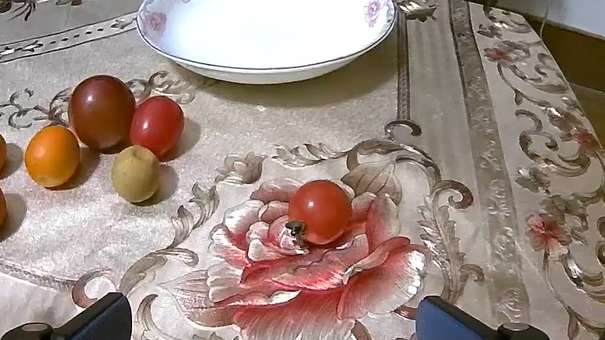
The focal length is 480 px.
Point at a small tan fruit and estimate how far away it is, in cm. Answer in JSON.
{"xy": [136, 168], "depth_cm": 22.8}
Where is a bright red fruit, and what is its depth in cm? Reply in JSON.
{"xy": [319, 203], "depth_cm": 21.1}
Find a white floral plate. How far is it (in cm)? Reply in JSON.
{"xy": [261, 20], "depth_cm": 35.6}
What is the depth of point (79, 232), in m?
0.227
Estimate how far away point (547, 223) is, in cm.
22.6
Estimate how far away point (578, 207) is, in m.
0.233
